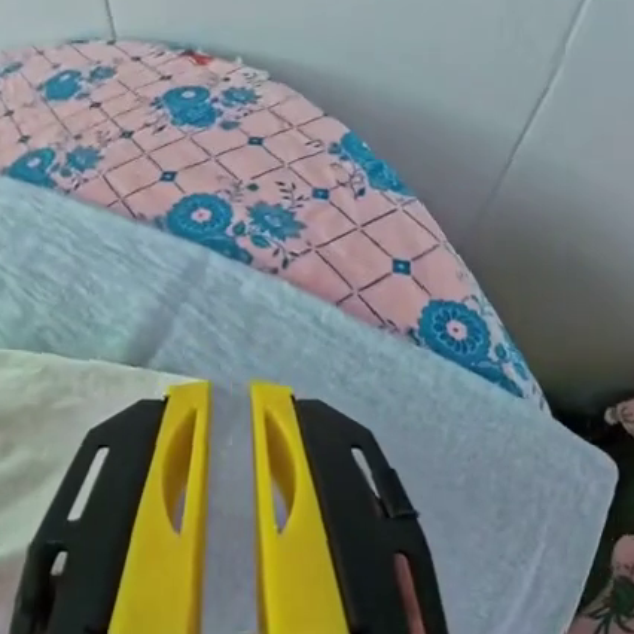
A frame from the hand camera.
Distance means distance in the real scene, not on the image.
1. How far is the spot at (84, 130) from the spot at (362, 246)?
0.299 metres
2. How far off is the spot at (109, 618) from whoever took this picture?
0.048 metres
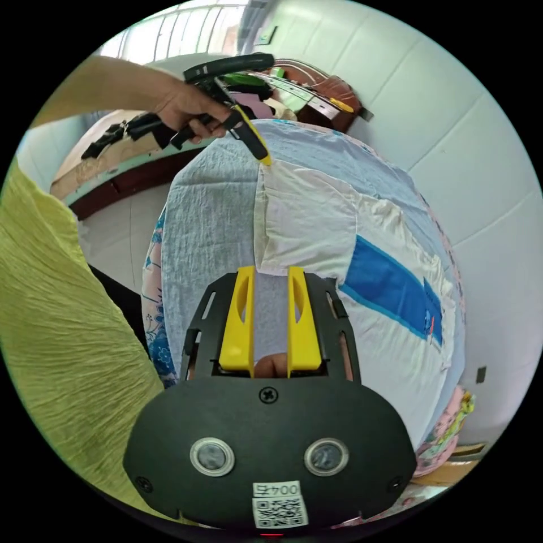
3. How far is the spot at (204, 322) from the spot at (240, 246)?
0.139 metres
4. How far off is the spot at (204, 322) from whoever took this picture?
0.075 metres
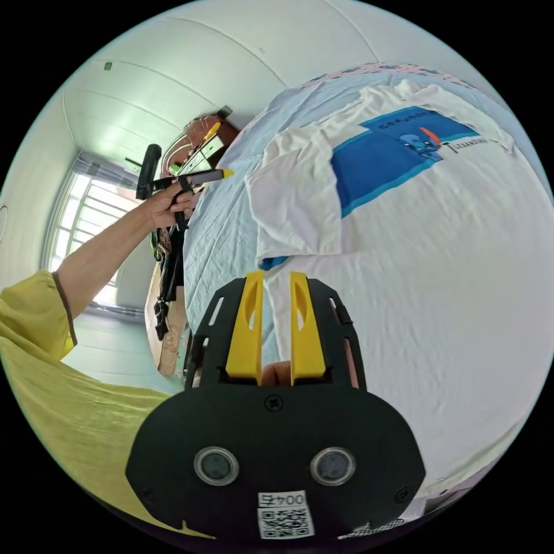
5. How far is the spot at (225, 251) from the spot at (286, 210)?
0.164 metres
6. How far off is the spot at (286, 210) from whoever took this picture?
0.241 metres
